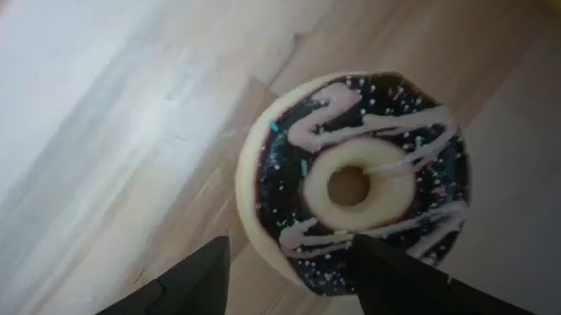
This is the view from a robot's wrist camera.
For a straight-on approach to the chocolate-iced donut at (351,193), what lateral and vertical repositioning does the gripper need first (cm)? right: 2.1, then up: 1.3
